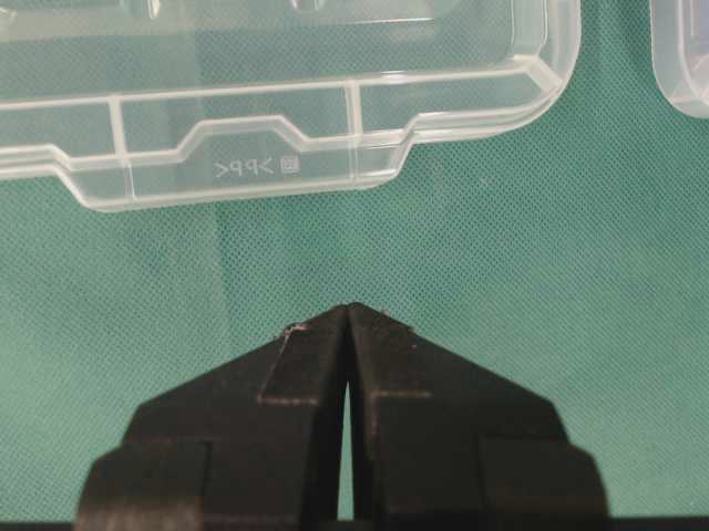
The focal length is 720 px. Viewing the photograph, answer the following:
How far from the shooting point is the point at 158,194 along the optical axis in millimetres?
189

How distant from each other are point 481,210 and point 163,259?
94 millimetres

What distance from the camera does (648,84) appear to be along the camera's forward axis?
0.22 m

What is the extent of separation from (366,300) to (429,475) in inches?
5.51

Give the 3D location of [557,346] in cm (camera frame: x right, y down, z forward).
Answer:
(6.6, 2.3, 22.9)

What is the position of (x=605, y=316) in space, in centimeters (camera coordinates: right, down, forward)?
(8.2, 1.3, 23.1)

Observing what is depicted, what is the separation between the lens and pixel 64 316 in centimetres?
19.9

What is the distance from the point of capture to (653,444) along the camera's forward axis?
241 millimetres

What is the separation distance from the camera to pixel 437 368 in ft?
0.33

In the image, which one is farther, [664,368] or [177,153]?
[664,368]

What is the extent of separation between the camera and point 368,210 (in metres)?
0.21

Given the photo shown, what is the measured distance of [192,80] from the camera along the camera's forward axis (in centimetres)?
19.4

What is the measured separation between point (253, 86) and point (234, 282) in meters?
0.06

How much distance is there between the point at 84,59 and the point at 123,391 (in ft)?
0.30

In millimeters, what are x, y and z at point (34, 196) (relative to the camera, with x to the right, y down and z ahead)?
(-85, -21, 193)

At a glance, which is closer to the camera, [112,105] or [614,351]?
[112,105]

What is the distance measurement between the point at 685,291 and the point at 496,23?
10.6 centimetres

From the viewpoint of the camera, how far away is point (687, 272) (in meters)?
0.23

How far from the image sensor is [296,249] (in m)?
0.21

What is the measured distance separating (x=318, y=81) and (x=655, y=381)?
146mm
